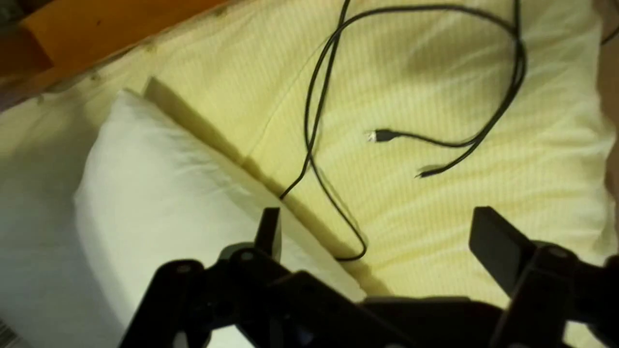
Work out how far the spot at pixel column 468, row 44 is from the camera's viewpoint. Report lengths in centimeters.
35.5 centimetres from the camera.
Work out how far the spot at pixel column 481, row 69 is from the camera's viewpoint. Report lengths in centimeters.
36.3 centimetres from the camera.
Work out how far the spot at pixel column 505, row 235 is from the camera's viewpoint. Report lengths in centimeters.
13.2 centimetres from the camera.
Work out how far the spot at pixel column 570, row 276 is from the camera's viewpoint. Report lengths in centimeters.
10.0 centimetres from the camera.
